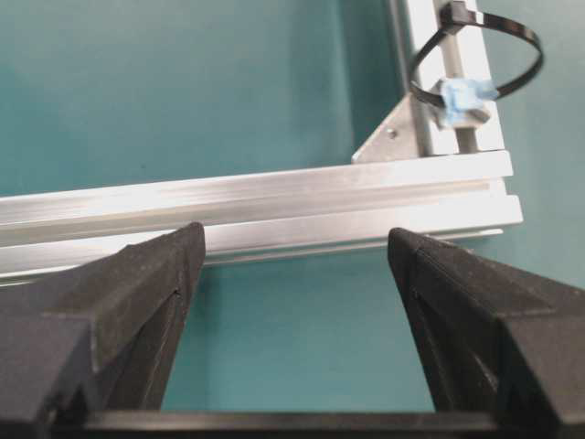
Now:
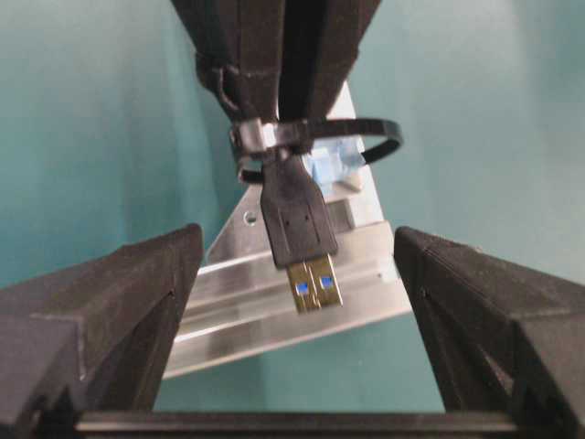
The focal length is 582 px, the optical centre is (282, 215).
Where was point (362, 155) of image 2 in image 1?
[497, 89]
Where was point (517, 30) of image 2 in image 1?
out of view
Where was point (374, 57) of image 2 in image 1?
[491, 40]
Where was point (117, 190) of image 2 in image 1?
[273, 112]
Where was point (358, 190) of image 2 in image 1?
[485, 121]
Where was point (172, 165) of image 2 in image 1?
[319, 99]
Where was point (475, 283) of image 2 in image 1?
on the gripper
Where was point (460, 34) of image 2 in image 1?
[562, 32]
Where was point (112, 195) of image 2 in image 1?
[269, 115]
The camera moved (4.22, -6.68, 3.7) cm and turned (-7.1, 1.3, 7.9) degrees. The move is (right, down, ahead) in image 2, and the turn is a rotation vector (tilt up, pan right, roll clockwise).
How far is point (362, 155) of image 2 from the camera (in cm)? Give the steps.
In image 1: (497, 89)
Lens distortion: small
Corrected for the turn = (497, 89) rotated by (7.1, -1.3, -7.9) degrees = (465, -16)
Parallax in y = -16 - 155 = -171 px
Pixels from centre = -16 - 215 = -231 px
Depth = (focal length · move down - pixels from centre · move ahead) / parallax = (582 · (-6.68) - (-231) · 3.7) / (-171) = (-3887.76 - (-854.7)) / (-171) = -3033.06 / (-171) = 17.7 cm
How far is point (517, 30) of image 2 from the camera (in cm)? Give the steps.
In image 1: out of view, so can't triangulate
Estimated depth ≈ 22.8 cm
